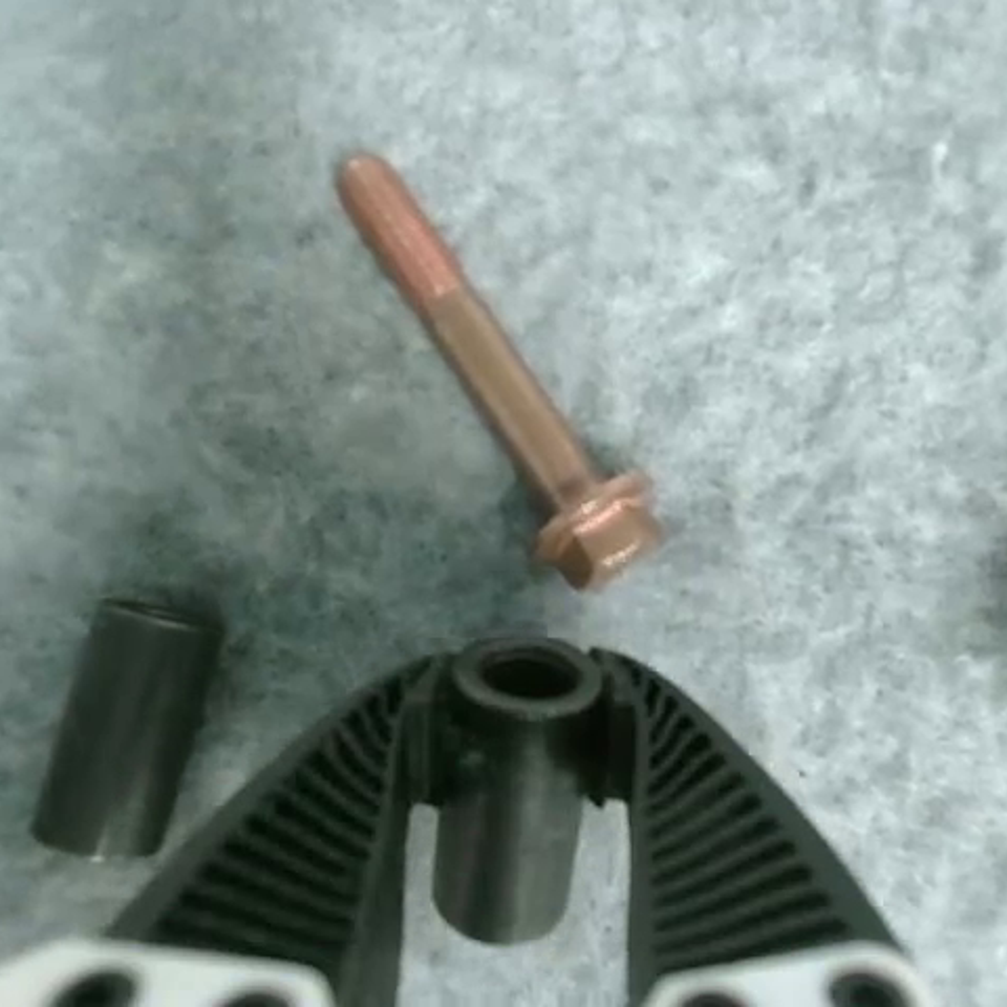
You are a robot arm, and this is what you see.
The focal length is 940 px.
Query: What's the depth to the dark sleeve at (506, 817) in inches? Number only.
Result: 4.3
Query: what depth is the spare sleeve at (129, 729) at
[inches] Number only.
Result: 5.1
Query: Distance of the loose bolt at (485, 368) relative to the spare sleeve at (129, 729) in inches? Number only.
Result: 2.8
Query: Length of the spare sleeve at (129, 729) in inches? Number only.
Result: 1.4
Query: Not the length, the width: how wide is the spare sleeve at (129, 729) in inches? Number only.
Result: 0.7
